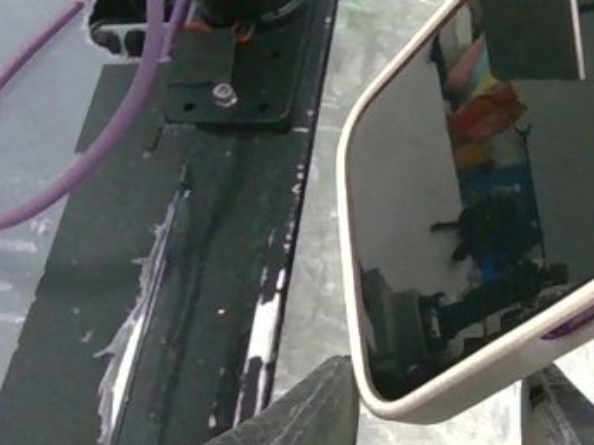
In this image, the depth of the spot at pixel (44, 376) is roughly 36.2 centimetres.
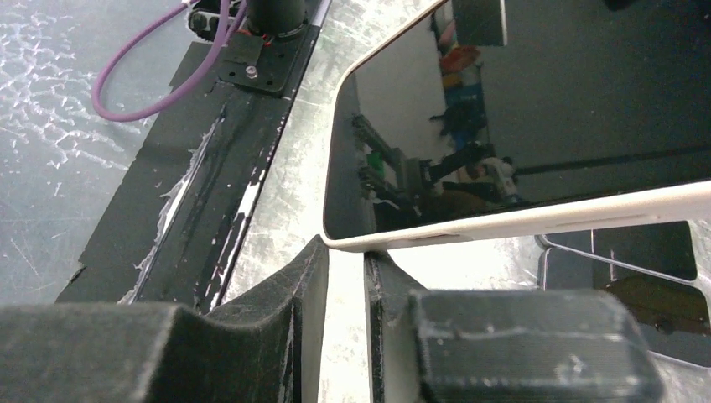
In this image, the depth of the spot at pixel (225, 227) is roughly 31.5 centimetres.
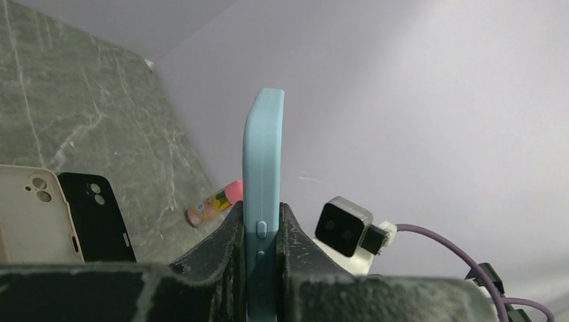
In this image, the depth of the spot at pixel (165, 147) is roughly 66.6 centimetres.
